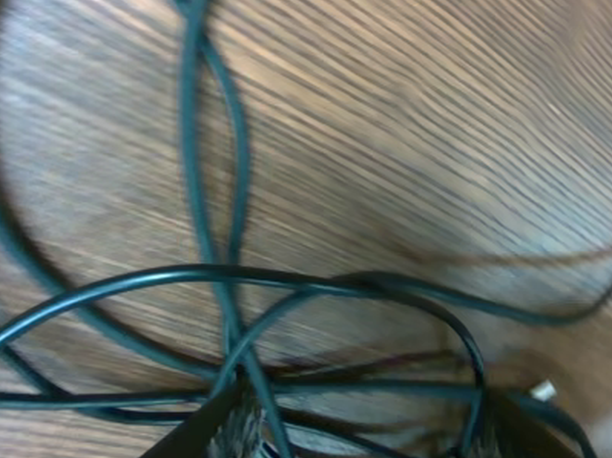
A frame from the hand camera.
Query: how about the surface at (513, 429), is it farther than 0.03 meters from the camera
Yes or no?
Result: Yes
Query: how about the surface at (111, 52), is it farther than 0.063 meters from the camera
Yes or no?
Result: Yes
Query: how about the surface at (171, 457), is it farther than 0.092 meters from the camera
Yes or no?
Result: No
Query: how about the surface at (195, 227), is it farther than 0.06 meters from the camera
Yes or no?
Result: Yes
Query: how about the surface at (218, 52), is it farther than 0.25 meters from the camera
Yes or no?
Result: No
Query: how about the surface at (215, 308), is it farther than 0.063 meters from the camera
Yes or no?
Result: Yes
